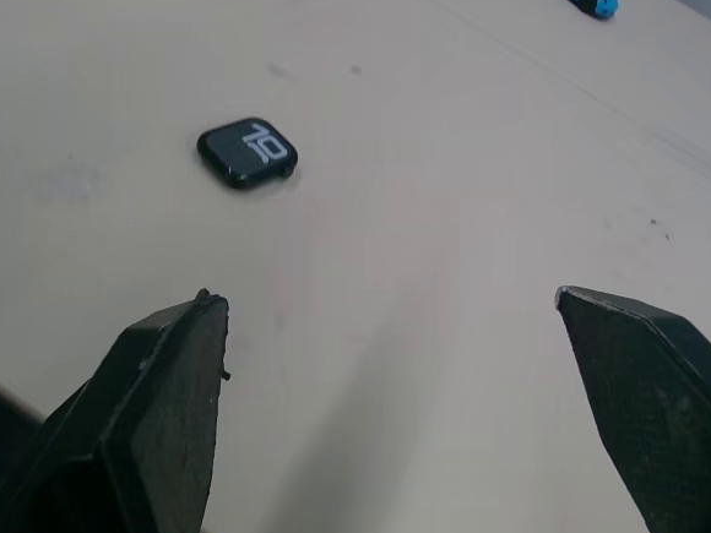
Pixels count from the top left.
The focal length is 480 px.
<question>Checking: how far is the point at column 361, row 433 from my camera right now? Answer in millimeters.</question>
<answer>Roughly 169 millimeters.</answer>
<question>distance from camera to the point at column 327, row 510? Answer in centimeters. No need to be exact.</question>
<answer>That's 15 centimeters.</answer>
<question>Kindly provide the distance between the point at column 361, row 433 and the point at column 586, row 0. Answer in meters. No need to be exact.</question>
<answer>Estimated: 0.52 meters.</answer>
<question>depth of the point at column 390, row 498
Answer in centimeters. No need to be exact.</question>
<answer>Around 16 centimeters.</answer>
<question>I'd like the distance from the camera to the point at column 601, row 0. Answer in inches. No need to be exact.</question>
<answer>Depth: 19 inches.</answer>
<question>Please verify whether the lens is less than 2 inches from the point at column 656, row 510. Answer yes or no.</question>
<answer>No.</answer>
